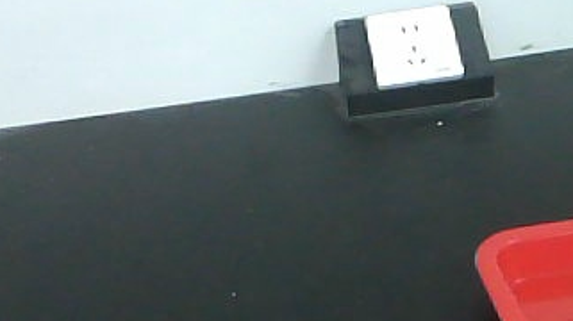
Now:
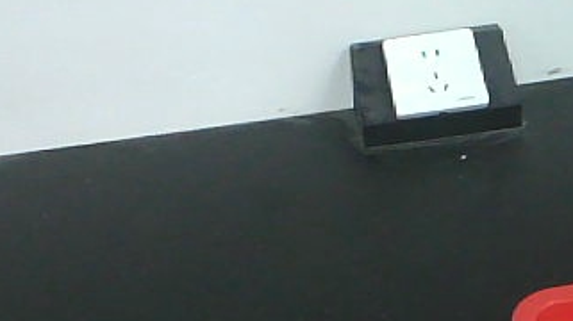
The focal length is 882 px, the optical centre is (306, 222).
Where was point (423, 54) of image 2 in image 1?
[403, 29]
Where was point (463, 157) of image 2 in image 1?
[439, 124]
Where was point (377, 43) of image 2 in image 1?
[360, 20]
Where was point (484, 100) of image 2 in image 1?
[459, 72]
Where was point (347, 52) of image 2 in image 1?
[332, 29]
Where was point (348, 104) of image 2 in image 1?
[334, 77]
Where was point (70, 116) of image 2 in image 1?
[74, 91]
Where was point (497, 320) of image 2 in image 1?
[466, 265]
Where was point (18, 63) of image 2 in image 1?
[25, 40]
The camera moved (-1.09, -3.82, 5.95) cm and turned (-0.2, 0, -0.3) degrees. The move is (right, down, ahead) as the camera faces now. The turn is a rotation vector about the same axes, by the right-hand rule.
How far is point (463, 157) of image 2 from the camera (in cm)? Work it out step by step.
Same point in image 1: (439, 124)
Lens distortion: small
Corrected for the turn = (439, 124) rotated by (0.2, 0, 0.3) degrees = (440, 122)
Parallax in y = 122 - 157 = -35 px
Pixels from centre = 122 - 222 = -100 px
Depth = (focal length * move down - pixels from centre * move ahead) / parallax = (882 * (-3.82) - (-100) * 5.95) / (-35) = (-3369.24 - (-595)) / (-35) = -2774.24 / (-35) = 79.3 cm
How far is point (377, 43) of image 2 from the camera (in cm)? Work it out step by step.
Same point in image 1: (360, 20)
Lens distortion: small
Corrected for the turn = (360, 20) rotated by (0.2, 0, 0.3) degrees = (361, 17)
Parallax in y = 17 - 43 = -26 px
Pixels from centre = 17 - 222 = -205 px
Depth = (focal length * move down - pixels from centre * move ahead) / parallax = (882 * (-3.82) - (-205) * 5.95) / (-26) = (-3369.24 - (-1219.75)) / (-26) = -2149.49 / (-26) = 82.7 cm
